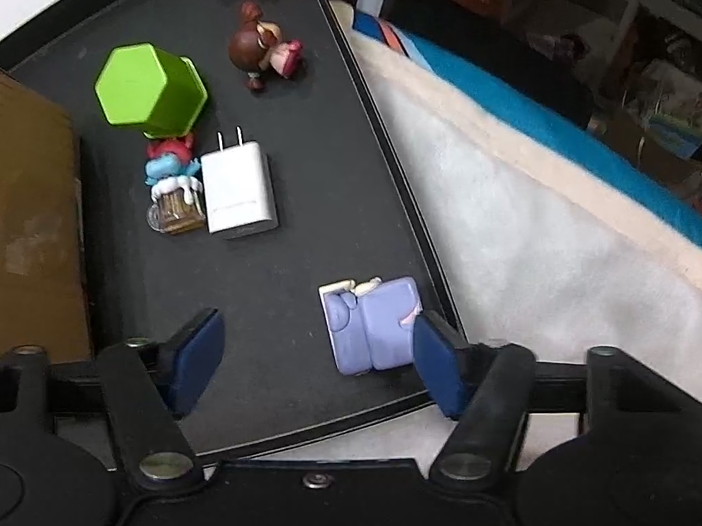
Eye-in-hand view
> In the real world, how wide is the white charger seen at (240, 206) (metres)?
0.037 metres.
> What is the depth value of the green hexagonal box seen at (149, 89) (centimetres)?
27.1 centimetres.
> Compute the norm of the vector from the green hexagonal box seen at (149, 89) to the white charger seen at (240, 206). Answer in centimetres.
8.4 centimetres.
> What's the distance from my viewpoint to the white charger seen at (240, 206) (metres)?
0.272 metres.
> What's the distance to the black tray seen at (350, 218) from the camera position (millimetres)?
276 millimetres.
